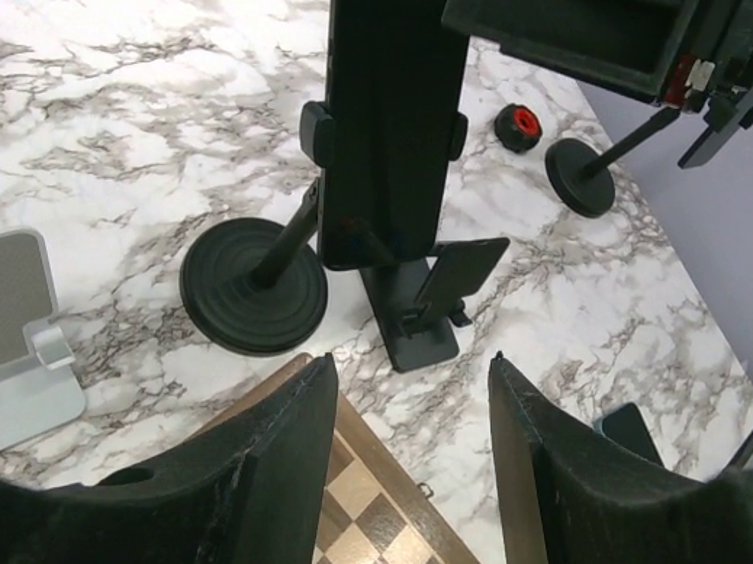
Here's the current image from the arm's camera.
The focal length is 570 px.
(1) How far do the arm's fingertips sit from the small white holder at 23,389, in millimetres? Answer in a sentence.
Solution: Distance from the claw tips to the small white holder at 23,389 is estimated at 303 mm.
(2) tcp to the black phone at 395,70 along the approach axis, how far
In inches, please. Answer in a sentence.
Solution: In the pointing direction, the distance still to close between the jaws and the black phone at 395,70 is 6.7 in.
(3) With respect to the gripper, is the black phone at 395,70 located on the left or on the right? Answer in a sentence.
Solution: In this image, the black phone at 395,70 sits on the gripper's left.
